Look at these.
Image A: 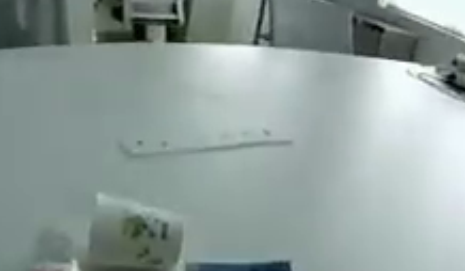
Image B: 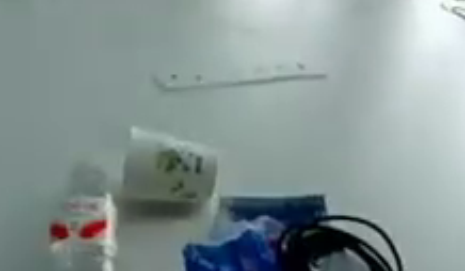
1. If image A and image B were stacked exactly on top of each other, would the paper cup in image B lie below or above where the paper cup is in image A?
above
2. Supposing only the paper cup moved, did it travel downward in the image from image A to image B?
no
